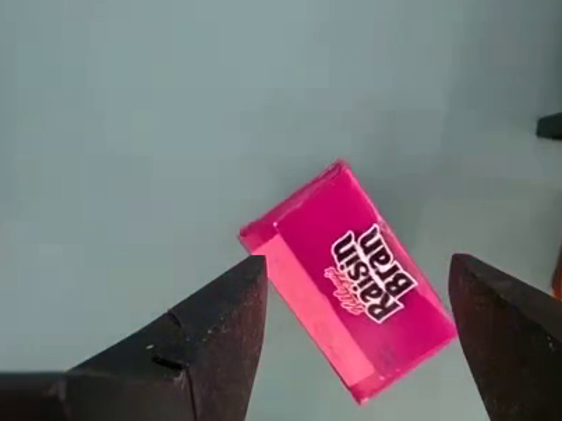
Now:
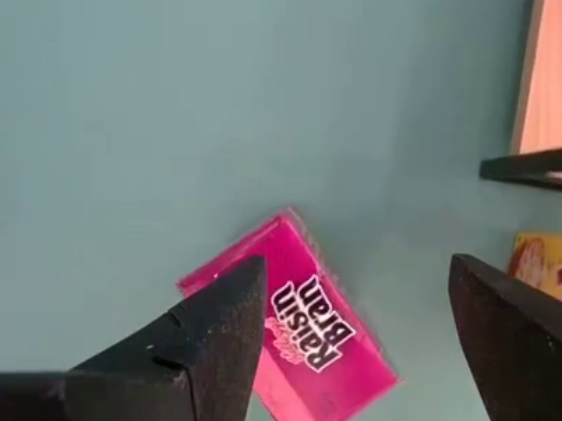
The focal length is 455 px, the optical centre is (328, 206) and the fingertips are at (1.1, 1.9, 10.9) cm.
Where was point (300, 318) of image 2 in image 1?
[361, 268]
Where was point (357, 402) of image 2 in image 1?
[418, 354]
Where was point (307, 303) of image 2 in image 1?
[368, 253]
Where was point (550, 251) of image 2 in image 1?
out of view
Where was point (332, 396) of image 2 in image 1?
[393, 348]
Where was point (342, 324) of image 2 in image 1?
[403, 274]
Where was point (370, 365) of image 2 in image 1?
[430, 318]
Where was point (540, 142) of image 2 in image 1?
out of view
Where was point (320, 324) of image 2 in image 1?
[381, 275]
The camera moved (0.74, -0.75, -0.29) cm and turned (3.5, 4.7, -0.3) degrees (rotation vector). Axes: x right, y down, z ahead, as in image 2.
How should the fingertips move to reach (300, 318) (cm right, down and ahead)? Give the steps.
In image 1: (361, 268)
Lens distortion: small
With the camera's turn undone = (361, 268) rotated by (-3.5, -4.7, 0.3) degrees = (323, 296)
Disparity in x = 323 - 300 = 23 px
Pixels from centre = 323 - 328 = -5 px
Depth = (focal length * move right - pixels from centre * move ahead) / disparity = (455 * 0.74 - (-5) * (-0.29)) / 23 = (336.7 - 1.45) / 23 = 335.25 / 23 = 14.6 cm
Right of the camera = (x - centre x) * depth / focal length = (300 - 328) * 14.6 / 455 = -0.9 cm
Down from the camera = (y - centre y) * depth / focal length = (318 - 206) * 14.6 / 455 = 3.6 cm
Offset = (right, down, depth) - fingertips = (-0.9, 3.6, 14.6) - (1.1, 1.9, 10.9) = (-2.0, 1.7, 3.7) cm
Would the fingertips close on that exact spot? no
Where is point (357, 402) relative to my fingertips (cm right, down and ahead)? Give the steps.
In image 1: (418, 354)
Lens distortion: small
With the camera's turn undone = (418, 354) rotated by (-3.5, -4.7, 0.3) degrees = (380, 384)
Disparity in x = 380 - 357 = 23 px
Pixels from centre = 380 - 328 = 52 px
Depth = (focal length * move right - pixels from centre * move ahead) / disparity = (455 * 0.74 - 52 * (-0.29)) / 23 = (336.7 - (-15.08)) / 23 = 351.78 / 23 = 15.3 cm
Right of the camera = (x - centre x) * depth / focal length = (357 - 328) * 15.3 / 455 = 1.0 cm
Down from the camera = (y - centre y) * depth / focal length = (402 - 206) * 15.3 / 455 = 6.6 cm
Offset = (right, down, depth) - fingertips = (1.0, 6.6, 15.3) - (1.1, 1.9, 10.9) = (-0.1, 4.7, 4.4) cm
Would the fingertips close on that exact spot? no
